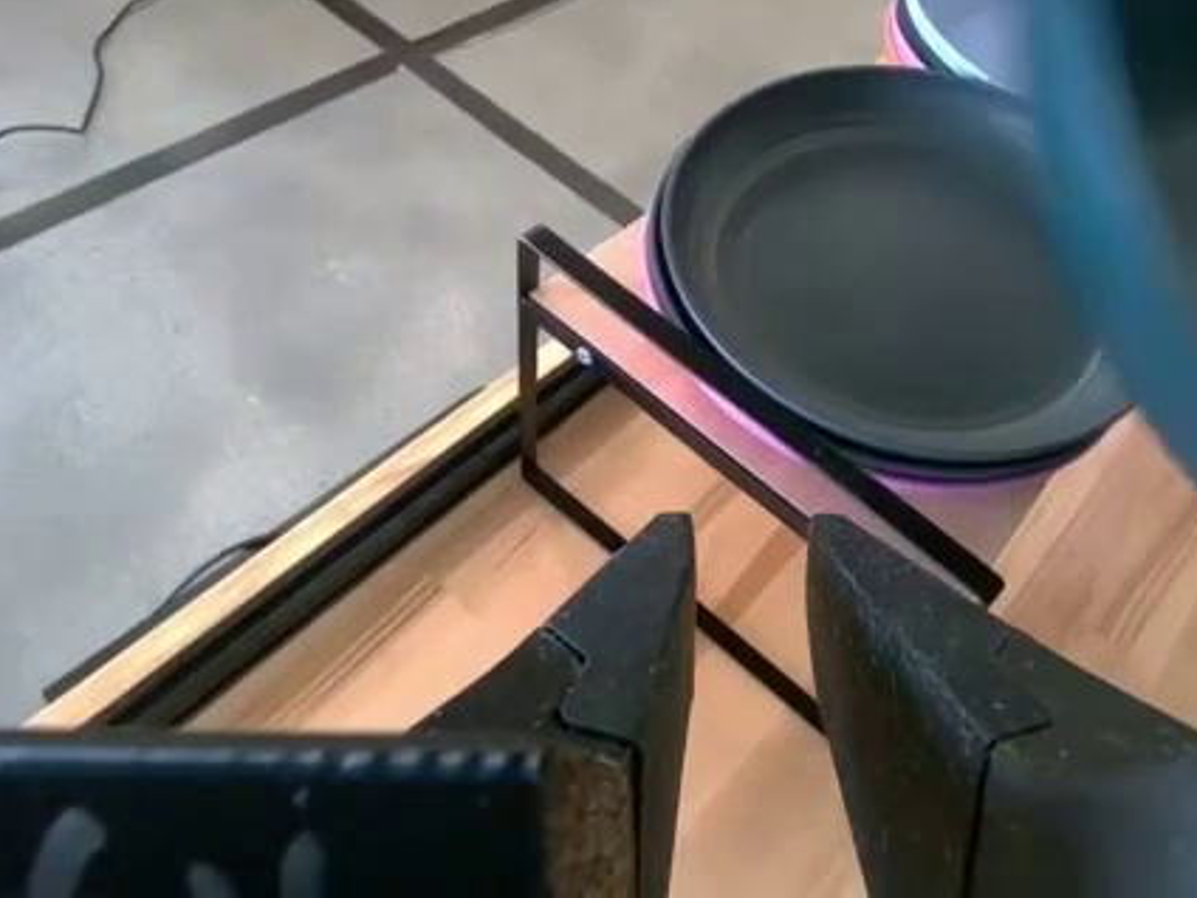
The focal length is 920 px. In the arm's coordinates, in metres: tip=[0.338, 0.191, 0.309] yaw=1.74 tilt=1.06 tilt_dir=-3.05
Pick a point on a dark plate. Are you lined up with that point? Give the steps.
Dark plate: at (901, 264)
Going straight down, the gripper lands: below the picture
Offset right in the picture ~ 0.094 m
Offset up in the picture ~ 0.210 m
Picture right, in the arm's axes = (cos(yaw), sin(yaw)) = (cos(1.74), sin(1.74)) = (-0.168, 0.986)
Picture up, in the arm's axes = (-sin(yaw), cos(yaw)) = (-0.986, -0.168)
Move = offset right * picture right + offset up * picture up = 0.094 * (-0.168, 0.986) + 0.210 * (-0.986, -0.168) = (-0.223, 0.057) m
Target = tip + move = (0.338, 0.191) + (-0.223, 0.057) = (0.115, 0.248) m
Length of the move = sqrt((-0.223)**2 + 0.057**2) = 0.230 m
Lined up (within 0.02 m)? 0.230 >= 0.02, so no
